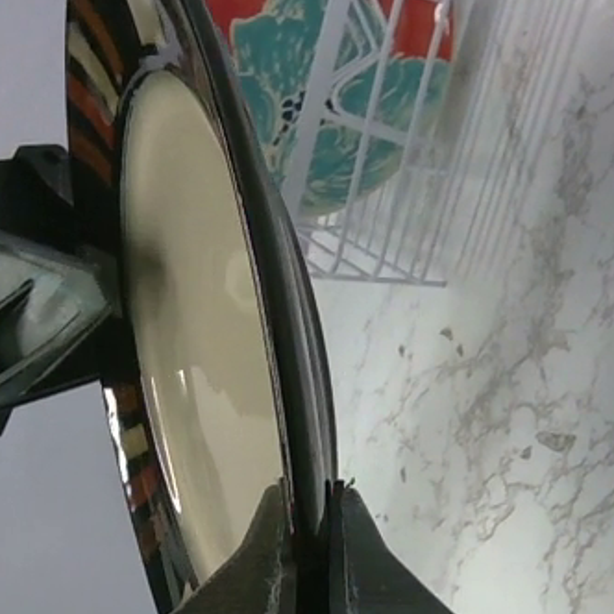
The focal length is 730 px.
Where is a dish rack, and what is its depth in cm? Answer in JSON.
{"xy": [509, 12], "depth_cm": 41.3}
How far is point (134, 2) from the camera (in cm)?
17.7
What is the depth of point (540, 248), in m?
0.35
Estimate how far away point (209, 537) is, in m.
0.24
